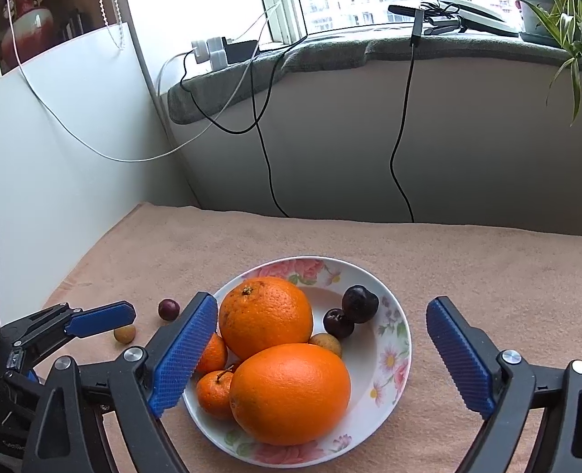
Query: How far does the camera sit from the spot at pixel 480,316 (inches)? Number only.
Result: 7.3
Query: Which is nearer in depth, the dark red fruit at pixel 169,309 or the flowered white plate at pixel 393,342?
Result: flowered white plate
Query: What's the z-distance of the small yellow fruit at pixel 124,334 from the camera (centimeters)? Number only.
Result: 26.1
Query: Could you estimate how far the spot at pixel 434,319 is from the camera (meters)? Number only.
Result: 0.099
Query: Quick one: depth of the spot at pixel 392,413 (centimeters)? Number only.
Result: 15.6
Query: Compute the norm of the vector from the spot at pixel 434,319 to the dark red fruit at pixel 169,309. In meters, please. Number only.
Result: 0.262
